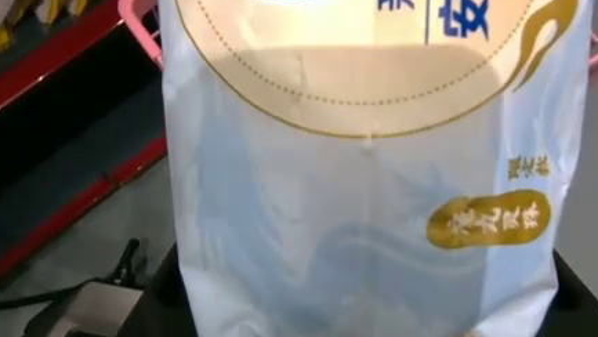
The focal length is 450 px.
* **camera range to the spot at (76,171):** 1.062 meters
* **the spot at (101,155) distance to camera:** 1.064 meters
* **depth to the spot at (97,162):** 1.063 meters
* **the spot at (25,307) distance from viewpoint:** 1.126 meters
